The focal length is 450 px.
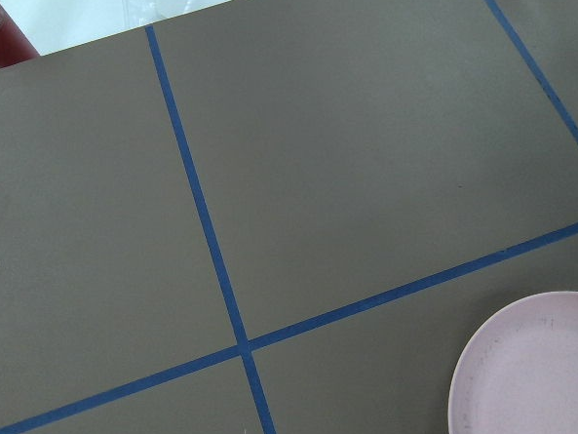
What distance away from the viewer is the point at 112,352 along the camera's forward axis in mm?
420

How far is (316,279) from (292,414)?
12.3 cm

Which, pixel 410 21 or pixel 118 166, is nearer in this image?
pixel 118 166

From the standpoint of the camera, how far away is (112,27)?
25.35 inches

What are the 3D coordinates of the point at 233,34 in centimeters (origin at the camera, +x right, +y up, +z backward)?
(-6.6, 21.7, -54.3)

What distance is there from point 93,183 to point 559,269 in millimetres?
478

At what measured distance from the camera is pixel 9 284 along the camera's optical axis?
446 millimetres

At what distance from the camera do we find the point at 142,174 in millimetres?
483

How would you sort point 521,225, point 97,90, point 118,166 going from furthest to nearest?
1. point 97,90
2. point 118,166
3. point 521,225

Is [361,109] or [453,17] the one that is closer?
[361,109]

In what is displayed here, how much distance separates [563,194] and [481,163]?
3.36 inches

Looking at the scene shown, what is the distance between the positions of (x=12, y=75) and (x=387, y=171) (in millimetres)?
449

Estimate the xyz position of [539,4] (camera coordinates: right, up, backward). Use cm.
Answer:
(30.0, 25.5, -54.5)

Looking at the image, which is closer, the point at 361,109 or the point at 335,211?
the point at 335,211

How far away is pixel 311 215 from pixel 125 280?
195 millimetres

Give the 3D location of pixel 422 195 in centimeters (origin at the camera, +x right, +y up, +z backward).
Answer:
(13.7, 2.2, -46.5)

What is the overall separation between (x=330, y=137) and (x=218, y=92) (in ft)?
0.455

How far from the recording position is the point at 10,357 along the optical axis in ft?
1.381

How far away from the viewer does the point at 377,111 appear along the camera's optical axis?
50.1 centimetres

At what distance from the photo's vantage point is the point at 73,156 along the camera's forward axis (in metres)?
0.493

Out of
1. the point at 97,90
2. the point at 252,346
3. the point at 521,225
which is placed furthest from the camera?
the point at 97,90

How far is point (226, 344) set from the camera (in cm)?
42.0

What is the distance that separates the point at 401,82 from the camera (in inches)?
20.20
